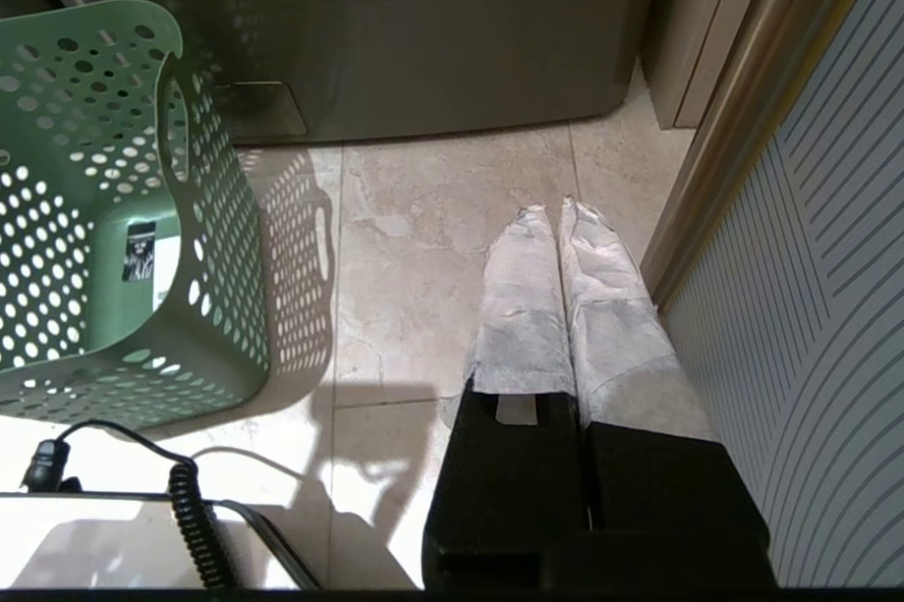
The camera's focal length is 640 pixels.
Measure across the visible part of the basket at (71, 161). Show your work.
Real size ≈ 41.3 cm
Edge pixels: (71, 8), (71, 421)
Apparent size = 421 - 8 = 413 px
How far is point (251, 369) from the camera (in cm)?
69.6
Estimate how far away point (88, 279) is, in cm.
80.9
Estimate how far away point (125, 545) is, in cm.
45.7
